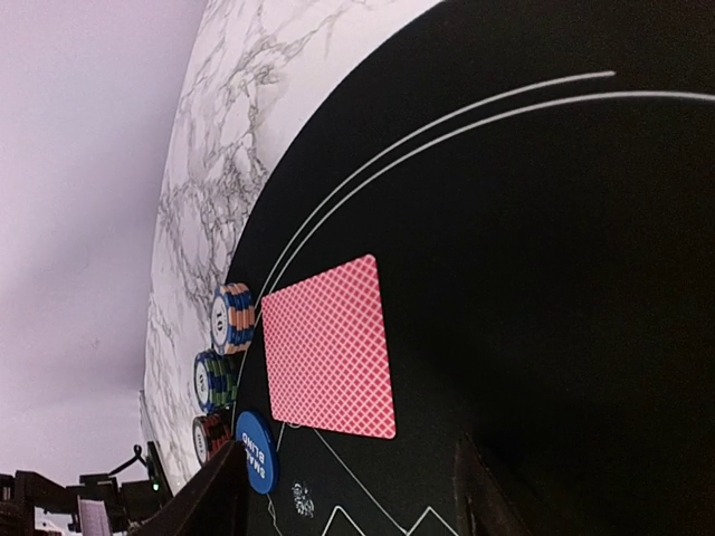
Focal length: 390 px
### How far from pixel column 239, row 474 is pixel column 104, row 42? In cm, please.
~58.0 cm

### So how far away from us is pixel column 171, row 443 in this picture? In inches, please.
~15.9 in

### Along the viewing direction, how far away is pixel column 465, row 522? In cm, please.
~8.7 cm

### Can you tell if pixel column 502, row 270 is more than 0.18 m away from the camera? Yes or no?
No

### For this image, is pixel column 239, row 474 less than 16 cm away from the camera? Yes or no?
Yes

